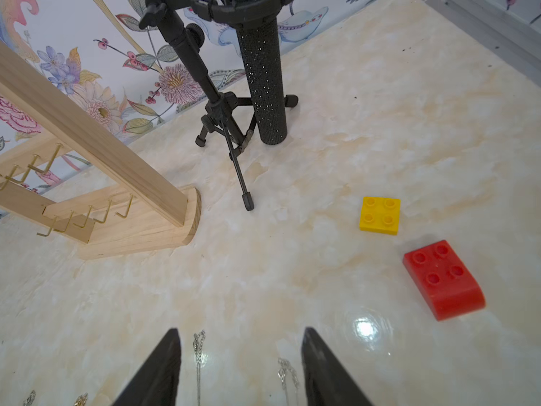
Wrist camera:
Moving forward 6 cm along where it's aimed, does the hand stay short of the yellow brick near (380, 215)? yes
Moving forward 4.8 cm along where it's aimed, does the hand stay short of the red brick near (443, 279)? yes
How far to the left or right of where the gripper is pointing is the yellow brick near (380, 215)? 13.4 cm right
